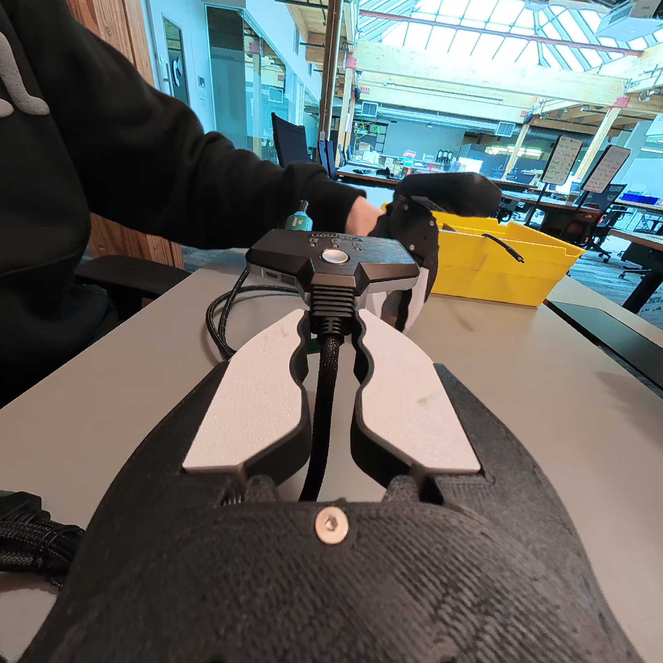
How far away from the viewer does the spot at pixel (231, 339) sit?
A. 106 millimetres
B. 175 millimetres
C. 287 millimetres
C
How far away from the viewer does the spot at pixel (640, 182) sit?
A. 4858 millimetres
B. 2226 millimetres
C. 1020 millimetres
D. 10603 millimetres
A
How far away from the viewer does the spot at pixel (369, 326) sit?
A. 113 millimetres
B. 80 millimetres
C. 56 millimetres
A
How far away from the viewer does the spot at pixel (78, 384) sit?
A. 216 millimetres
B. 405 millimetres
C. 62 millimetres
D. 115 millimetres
A
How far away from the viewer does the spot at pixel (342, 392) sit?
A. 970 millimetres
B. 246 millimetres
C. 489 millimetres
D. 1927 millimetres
B
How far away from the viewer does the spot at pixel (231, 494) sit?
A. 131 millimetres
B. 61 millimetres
B
